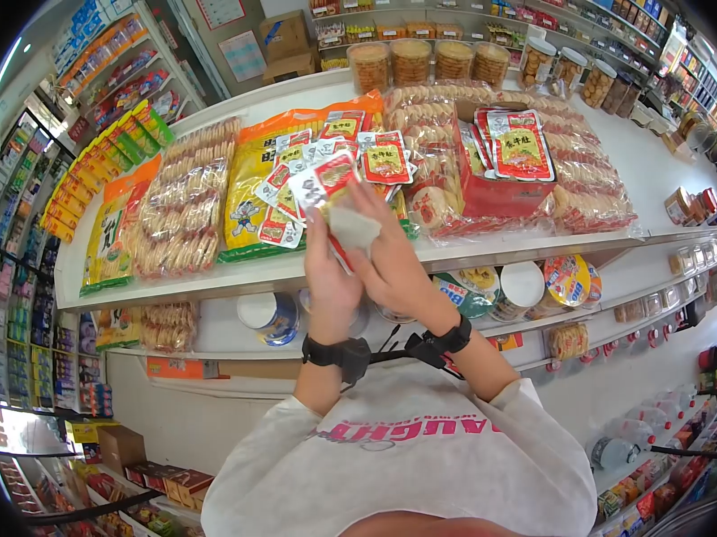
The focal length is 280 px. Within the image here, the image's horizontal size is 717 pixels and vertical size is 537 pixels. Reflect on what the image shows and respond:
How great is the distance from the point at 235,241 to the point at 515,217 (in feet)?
1.74

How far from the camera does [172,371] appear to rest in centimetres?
94.2

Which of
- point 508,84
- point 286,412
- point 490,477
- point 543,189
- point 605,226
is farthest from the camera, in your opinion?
point 508,84

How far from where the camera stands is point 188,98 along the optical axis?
1.77 m

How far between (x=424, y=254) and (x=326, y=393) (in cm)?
27.7

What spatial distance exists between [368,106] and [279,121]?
0.767ft

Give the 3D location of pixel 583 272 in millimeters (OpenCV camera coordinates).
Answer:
(550, 6, 508)

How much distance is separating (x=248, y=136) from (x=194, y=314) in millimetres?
571

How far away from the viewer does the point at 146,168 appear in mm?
642

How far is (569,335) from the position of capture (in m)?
0.90

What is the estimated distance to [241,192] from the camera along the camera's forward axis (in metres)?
0.54

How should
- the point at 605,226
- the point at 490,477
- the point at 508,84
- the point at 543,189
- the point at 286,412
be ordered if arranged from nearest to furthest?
the point at 490,477 → the point at 543,189 → the point at 286,412 → the point at 605,226 → the point at 508,84

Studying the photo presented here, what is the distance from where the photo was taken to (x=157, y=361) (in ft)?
3.06

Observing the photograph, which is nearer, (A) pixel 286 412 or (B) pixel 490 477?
(B) pixel 490 477

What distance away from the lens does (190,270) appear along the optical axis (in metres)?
0.49

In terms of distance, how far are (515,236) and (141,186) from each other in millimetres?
1020

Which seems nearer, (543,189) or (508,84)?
(543,189)

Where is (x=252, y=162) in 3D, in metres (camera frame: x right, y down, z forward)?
(-0.240, -0.241, 0.558)

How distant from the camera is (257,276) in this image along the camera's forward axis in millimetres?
472

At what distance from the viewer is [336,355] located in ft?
1.17

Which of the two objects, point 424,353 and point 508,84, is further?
point 508,84

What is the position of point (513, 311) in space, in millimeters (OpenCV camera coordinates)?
(340, 93, 532)

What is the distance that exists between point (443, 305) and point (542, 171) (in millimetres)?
242
